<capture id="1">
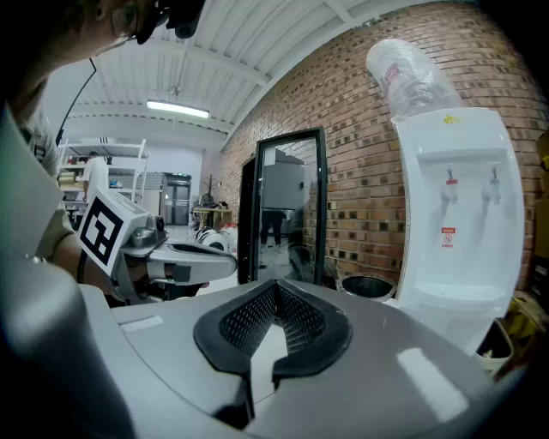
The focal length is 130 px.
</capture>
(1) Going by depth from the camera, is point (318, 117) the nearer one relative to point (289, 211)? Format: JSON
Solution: {"answer": false}
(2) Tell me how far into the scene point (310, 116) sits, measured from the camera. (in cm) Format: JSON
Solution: {"answer_cm": 90.5}
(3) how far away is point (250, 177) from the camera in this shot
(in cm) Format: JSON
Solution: {"answer_cm": 98.5}
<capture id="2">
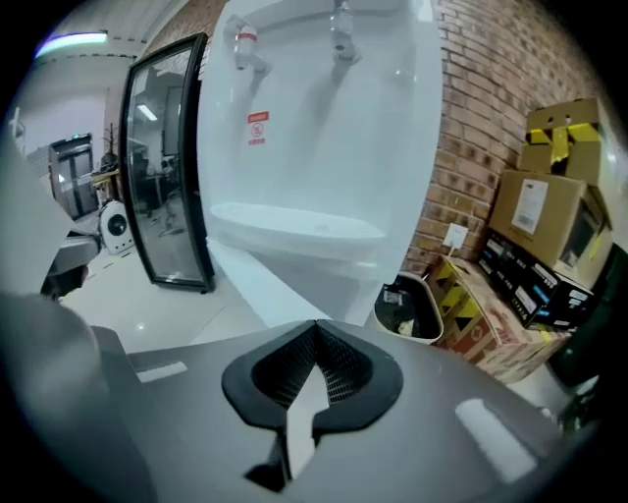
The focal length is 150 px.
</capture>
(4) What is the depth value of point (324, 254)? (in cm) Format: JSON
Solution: {"answer_cm": 15.9}
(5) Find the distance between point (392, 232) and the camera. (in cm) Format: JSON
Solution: {"answer_cm": 13.9}
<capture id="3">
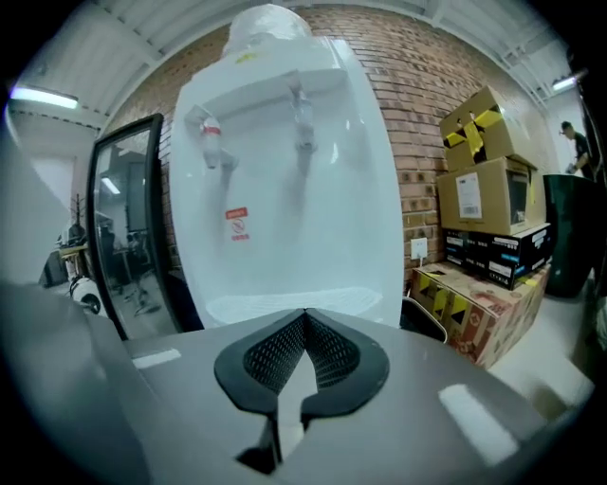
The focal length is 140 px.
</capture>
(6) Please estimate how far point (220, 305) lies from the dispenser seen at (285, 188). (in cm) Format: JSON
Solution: {"answer_cm": 18.6}
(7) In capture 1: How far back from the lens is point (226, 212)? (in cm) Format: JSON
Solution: {"answer_cm": 237.7}
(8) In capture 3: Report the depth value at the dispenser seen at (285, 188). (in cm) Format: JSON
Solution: {"answer_cm": 17.4}
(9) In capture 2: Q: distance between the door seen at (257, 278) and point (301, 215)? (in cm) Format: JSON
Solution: {"answer_cm": 8.9}
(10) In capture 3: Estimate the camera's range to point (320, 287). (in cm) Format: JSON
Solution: {"answer_cm": 18.7}
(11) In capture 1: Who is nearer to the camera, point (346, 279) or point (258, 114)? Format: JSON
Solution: {"answer": "point (346, 279)"}
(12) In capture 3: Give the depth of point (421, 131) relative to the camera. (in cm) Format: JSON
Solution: {"answer_cm": 47.0}
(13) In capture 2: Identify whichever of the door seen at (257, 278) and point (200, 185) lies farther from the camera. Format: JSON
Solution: {"answer": "point (200, 185)"}
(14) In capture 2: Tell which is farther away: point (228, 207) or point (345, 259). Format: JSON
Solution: {"answer": "point (228, 207)"}
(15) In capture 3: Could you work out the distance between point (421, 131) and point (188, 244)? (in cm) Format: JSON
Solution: {"answer_cm": 93.5}
